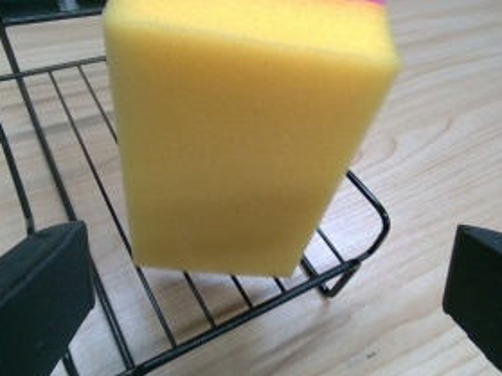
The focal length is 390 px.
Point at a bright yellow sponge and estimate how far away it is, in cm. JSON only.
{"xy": [251, 80], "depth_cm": 9.2}
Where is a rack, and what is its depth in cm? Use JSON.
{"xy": [168, 310], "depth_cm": 19.6}
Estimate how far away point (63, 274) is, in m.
0.079
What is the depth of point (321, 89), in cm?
9.4
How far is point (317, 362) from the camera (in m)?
0.191
